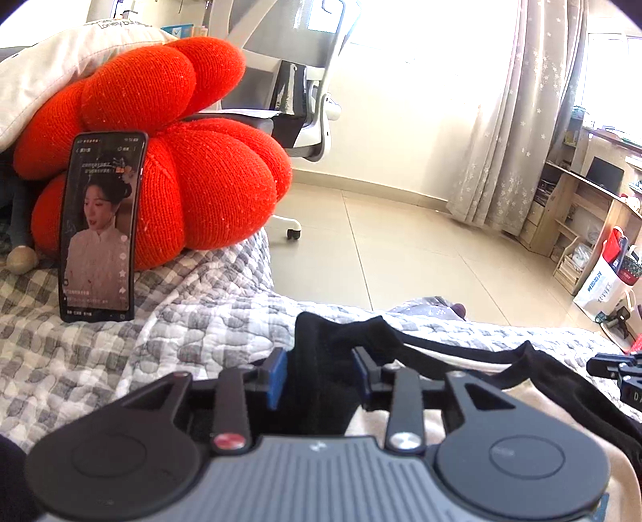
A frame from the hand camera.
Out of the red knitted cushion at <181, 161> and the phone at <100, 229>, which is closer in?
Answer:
the phone
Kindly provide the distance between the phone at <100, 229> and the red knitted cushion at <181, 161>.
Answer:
~0.104 meters
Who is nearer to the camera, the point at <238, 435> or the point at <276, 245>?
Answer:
the point at <238, 435>
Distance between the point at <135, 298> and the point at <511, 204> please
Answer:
~2.354 meters
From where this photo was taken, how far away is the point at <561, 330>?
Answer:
~0.314 meters
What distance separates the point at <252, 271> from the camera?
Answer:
~0.405 meters
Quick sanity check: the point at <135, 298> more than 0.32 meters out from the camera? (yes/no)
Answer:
no
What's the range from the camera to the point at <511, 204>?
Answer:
~1.842 meters
